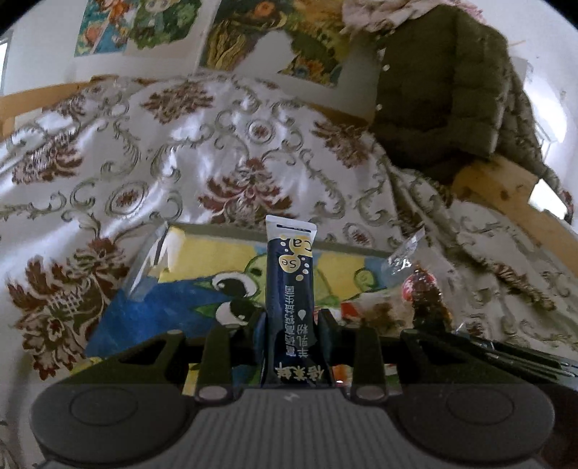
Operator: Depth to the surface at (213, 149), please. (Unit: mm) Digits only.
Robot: 454
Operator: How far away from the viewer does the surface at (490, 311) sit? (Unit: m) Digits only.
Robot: 0.306
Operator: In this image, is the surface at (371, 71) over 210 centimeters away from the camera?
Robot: no
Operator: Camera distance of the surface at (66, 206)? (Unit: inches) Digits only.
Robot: 10.5
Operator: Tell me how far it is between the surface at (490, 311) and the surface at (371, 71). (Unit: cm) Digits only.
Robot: 101.8
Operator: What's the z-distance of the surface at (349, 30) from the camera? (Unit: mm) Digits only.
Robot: 697
